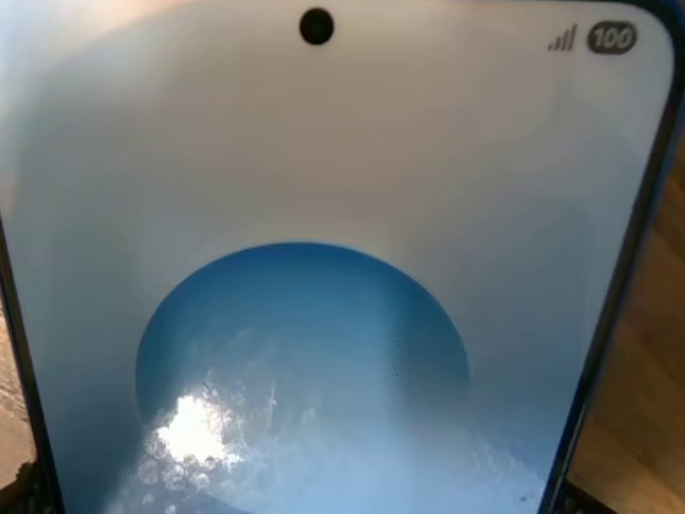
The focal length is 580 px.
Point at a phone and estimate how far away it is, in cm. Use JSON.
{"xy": [318, 181], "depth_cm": 6.5}
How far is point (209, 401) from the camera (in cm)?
7.8
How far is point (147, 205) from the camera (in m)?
0.067
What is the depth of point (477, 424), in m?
0.079
